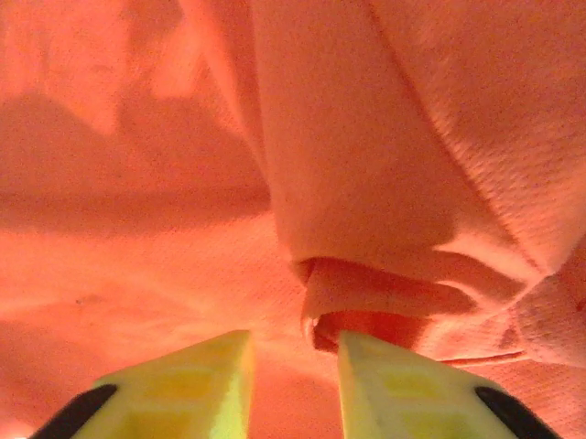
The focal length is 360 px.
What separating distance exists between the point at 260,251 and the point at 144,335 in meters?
0.075

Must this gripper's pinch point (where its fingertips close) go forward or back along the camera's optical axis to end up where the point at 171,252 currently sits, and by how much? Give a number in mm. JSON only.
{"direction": "forward", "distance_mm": 35}

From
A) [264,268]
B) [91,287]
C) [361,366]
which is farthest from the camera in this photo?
[91,287]

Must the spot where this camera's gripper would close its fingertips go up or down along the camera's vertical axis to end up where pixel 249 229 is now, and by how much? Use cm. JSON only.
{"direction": "up", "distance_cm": 3.0}

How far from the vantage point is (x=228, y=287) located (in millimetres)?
140

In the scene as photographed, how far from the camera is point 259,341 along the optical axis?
0.142 metres

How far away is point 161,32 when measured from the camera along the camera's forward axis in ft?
0.370

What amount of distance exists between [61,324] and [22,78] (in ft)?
0.358

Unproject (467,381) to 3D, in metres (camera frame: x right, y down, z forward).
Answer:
(0.033, 0.030, 0.066)

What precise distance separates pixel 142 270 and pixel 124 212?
2.3 cm

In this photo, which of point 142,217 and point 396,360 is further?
point 142,217

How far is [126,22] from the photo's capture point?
0.116 meters

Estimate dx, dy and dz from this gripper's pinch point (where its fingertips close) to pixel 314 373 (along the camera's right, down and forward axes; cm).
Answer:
(0.8, 2.7, 4.8)

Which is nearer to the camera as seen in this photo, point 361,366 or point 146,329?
point 361,366

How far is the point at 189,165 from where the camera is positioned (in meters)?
0.126

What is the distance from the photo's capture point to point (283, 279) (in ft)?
0.422

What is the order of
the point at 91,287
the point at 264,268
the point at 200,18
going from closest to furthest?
the point at 200,18 < the point at 264,268 < the point at 91,287

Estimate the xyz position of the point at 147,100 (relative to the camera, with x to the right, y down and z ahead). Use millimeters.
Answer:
(-49, -41, 123)

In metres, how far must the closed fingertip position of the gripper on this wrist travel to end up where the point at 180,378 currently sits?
0.032

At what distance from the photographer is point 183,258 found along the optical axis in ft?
0.423

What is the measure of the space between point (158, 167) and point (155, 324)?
0.070 metres

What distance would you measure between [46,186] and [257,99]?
10.1cm

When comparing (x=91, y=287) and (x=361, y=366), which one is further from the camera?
(x=91, y=287)

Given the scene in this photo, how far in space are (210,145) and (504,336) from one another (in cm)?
10.8

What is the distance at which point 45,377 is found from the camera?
18.3cm

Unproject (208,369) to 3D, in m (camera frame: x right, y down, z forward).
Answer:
(-0.016, 0.030, 0.071)

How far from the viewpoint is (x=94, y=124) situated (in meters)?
0.134
